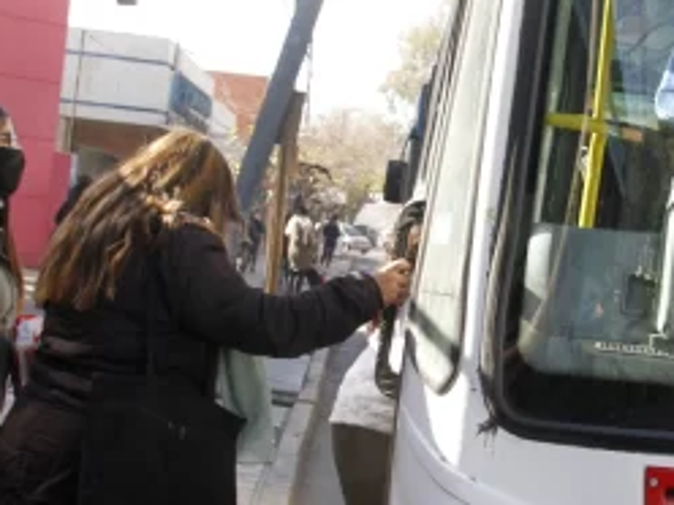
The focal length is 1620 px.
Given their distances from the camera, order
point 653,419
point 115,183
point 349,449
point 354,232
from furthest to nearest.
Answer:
point 354,232 > point 349,449 > point 115,183 > point 653,419

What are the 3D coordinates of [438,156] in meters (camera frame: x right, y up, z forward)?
(0.28, 0.26, 4.36)

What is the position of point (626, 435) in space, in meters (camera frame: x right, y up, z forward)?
(0.58, -0.37, 3.23)

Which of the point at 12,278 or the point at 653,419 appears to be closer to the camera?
the point at 653,419

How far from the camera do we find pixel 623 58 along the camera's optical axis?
337cm

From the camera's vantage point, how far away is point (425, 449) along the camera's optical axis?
11.4 feet

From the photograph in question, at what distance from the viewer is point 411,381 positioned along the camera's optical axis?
3806 mm

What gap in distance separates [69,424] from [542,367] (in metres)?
1.14

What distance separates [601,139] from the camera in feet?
11.0

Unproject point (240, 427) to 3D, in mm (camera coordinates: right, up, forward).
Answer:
(-224, -415, 3885)

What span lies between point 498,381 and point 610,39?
0.76 metres

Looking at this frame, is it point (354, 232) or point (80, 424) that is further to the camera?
point (354, 232)

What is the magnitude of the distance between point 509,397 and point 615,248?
382 mm

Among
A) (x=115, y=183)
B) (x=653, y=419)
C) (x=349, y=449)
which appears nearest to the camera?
(x=653, y=419)

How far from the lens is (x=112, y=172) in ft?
13.0

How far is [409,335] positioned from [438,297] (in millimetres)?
346

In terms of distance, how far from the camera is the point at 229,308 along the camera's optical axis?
372cm

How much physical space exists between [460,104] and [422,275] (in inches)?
17.0

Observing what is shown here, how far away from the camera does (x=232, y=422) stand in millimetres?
3850

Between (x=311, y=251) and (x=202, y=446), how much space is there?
1031 inches

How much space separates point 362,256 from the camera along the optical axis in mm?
61936

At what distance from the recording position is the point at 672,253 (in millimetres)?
3305

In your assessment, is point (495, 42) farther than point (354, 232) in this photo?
No
